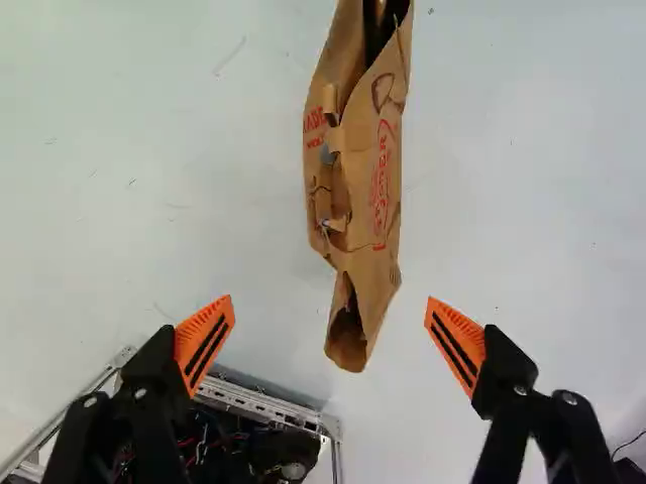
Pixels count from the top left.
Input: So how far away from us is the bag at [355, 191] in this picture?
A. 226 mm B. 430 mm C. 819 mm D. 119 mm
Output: A. 226 mm
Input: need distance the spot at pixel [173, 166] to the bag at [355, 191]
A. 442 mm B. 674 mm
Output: A. 442 mm
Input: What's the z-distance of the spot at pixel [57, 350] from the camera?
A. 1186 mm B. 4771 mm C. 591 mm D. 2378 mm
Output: C. 591 mm
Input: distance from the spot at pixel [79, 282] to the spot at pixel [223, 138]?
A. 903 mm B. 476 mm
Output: B. 476 mm
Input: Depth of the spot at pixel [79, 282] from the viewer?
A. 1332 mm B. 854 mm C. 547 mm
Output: C. 547 mm
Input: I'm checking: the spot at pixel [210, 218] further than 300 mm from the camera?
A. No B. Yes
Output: B. Yes
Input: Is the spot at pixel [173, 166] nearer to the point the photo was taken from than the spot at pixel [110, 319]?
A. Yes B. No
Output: A. Yes
